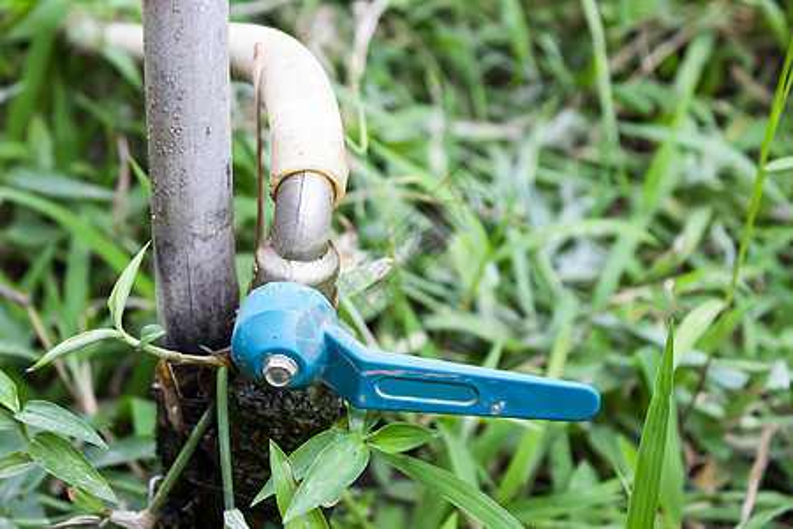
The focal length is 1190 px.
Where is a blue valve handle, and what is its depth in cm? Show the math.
Location: (386, 371)
Edge pixels: (235, 328), (591, 417)
Apparent size = √((591 - 235)² + (417 - 328)²) = 367 px
True size ≈ 10.6 cm
Distance from the camera = focal length · true size / apparent size = 1190 · 10.6 / 367 = 34.4 cm
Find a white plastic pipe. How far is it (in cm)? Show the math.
Location: (281, 97)
Edge pixels: (83, 20), (348, 161)
Apparent size = √((348 - 83)² + (161 - 20)²) = 300 px
True size ≈ 9.5 cm
Distance from the camera = focal length · true size / apparent size = 1190 · 9.5 / 300 = 37.7 cm
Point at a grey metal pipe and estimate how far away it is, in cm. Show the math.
Location: (302, 217)
Edge pixels: (295, 260), (309, 173)
Apparent size = √((309 - 295)² + (260 - 173)²) = 88 px
True size ≈ 2.7 cm
Distance from the camera = focal length · true size / apparent size = 1190 · 2.7 / 88 = 36.5 cm
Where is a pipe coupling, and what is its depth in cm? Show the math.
Location: (296, 270)
Edge pixels: (254, 263), (337, 275)
Apparent size = √((337 - 254)² + (275 - 263)²) = 84 px
True size ≈ 2.6 cm
Distance from the camera = focal length · true size / apparent size = 1190 · 2.6 / 84 = 36.8 cm
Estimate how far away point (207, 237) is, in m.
0.379
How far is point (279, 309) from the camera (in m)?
0.339
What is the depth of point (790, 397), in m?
0.521
